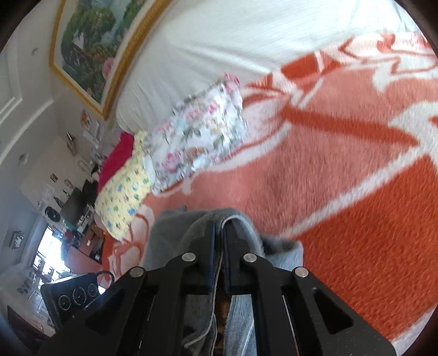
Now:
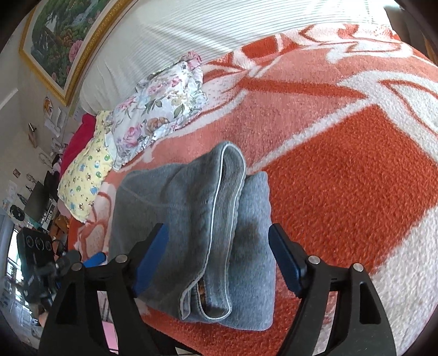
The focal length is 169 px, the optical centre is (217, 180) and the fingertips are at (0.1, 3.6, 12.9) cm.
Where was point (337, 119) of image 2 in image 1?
[388, 177]
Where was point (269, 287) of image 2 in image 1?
out of view
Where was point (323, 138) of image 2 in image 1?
[370, 204]
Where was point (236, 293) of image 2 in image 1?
out of view
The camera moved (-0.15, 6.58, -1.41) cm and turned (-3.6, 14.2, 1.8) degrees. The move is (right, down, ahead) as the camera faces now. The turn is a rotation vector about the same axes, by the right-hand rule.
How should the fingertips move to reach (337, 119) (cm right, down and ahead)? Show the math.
In image 1: (388, 177)
Lens distortion: too large to triangulate
Estimated depth ≈ 17.8 cm
Right of the camera ≈ 16.6 cm
Down from the camera ≈ -8.4 cm
From the fingertips = (right, down, depth) − fingertips = (16.6, -8.4, 17.8) − (0.1, 3.6, 12.9) = (16.5, -12.0, 4.9) cm
If I closed now, would that point be between the fingertips? no
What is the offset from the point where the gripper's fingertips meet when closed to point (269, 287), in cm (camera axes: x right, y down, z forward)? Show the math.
In image 1: out of view, so can't triangulate
Estimated depth ≈ 11.3 cm
Right of the camera ≈ 4.3 cm
Down from the camera ≈ 8.7 cm
From the fingertips = (right, down, depth) − fingertips = (4.3, 8.7, 11.3) − (0.1, 3.6, 12.9) = (4.2, 5.1, -1.6) cm
If I closed now, would that point be between the fingertips? no
